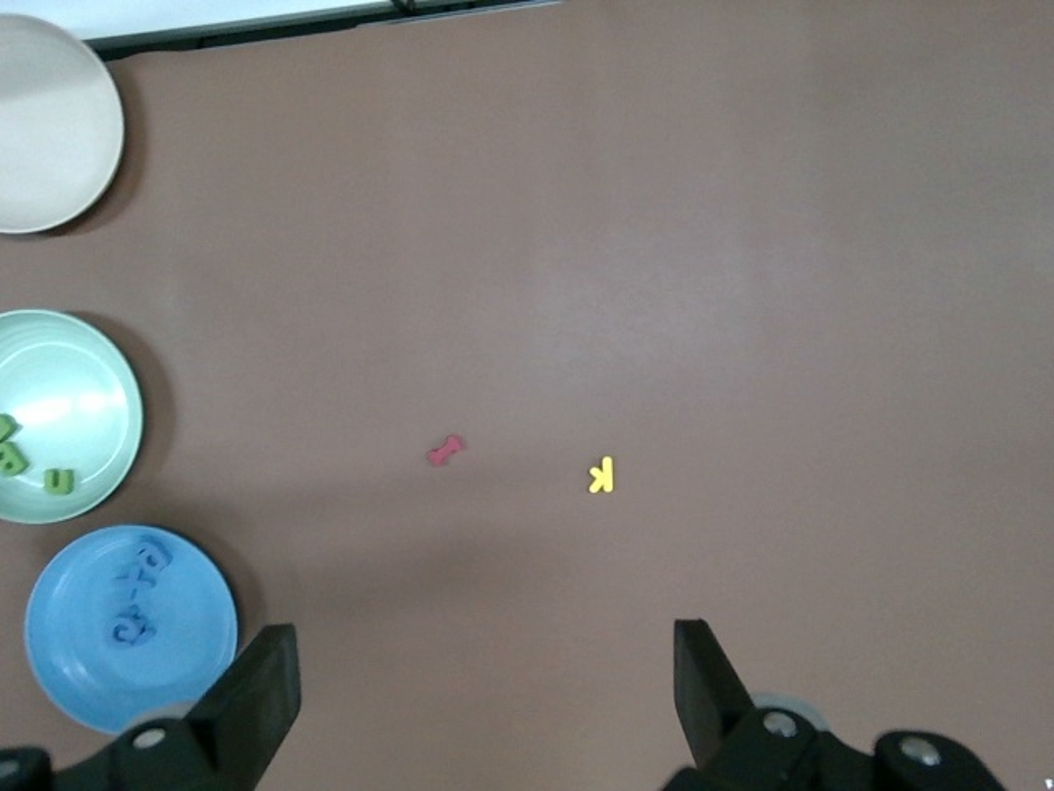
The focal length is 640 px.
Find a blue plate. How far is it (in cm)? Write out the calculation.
Position in the image: (129, 613)
Opposite edges: (92, 532), (162, 708)
Span in the image = sqrt((162 - 92)^2 + (708 - 532)^2) = 189 px
Physical span ≈ 18.2 cm
Distance = focal length * physical span / span in the image = 640 * 18.2 / 189 = 61.6 cm
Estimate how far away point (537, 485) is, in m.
0.609
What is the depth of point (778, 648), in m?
0.613
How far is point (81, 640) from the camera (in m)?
0.608
